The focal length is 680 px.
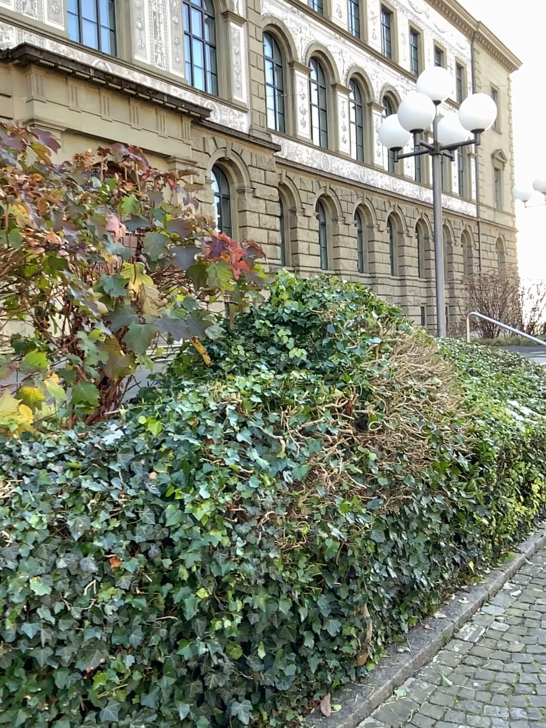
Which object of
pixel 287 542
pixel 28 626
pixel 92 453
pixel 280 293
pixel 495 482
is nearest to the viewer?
pixel 28 626

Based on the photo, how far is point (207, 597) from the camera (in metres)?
2.45

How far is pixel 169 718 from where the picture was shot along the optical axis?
7.54ft

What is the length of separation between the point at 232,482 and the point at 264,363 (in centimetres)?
92

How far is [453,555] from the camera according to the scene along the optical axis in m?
4.12

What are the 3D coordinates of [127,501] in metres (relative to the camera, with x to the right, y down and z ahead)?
(-0.50, 0.47, 2.34)

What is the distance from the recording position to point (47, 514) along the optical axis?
6.81ft

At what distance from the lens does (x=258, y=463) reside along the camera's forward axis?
276 centimetres

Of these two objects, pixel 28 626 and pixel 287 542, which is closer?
pixel 28 626

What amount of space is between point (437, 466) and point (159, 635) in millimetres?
2153

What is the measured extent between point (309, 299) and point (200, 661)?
2183 mm

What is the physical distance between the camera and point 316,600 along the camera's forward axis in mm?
2961

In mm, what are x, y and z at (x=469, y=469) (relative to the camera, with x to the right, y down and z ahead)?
(1319, 708, 4562)

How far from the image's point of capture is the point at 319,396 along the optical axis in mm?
3162

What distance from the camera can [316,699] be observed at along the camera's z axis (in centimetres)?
298

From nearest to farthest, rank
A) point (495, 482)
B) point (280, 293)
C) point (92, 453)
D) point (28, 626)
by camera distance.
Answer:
point (28, 626) → point (92, 453) → point (280, 293) → point (495, 482)

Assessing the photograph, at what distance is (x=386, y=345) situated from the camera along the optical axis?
159 inches

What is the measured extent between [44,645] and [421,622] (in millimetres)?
2414

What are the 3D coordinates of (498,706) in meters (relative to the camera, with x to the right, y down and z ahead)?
(0.99, 1.50, 3.02)

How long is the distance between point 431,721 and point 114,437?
5.94 feet

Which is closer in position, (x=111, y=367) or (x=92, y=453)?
(x=92, y=453)

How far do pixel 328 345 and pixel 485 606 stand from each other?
1803mm
